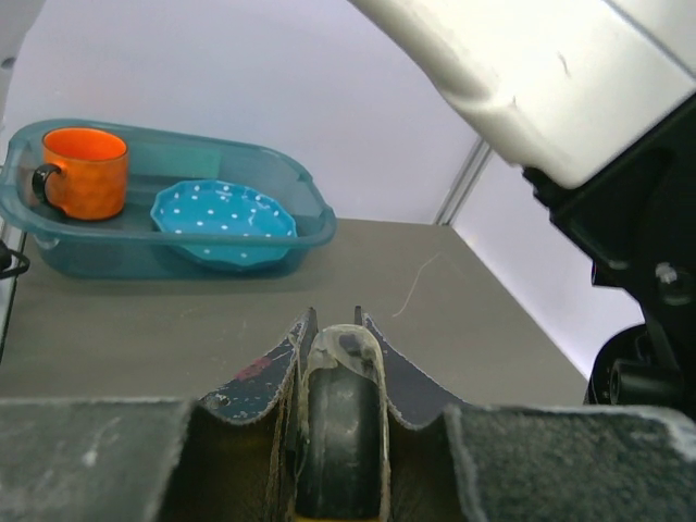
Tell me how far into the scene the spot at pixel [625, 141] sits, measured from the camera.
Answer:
~2.7 in
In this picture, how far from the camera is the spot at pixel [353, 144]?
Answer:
~28.8 in
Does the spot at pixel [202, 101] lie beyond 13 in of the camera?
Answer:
yep
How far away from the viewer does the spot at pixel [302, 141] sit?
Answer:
~27.3 in
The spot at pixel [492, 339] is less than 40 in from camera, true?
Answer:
yep
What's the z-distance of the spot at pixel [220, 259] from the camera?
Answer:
~20.3 in
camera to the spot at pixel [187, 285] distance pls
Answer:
~19.8 in
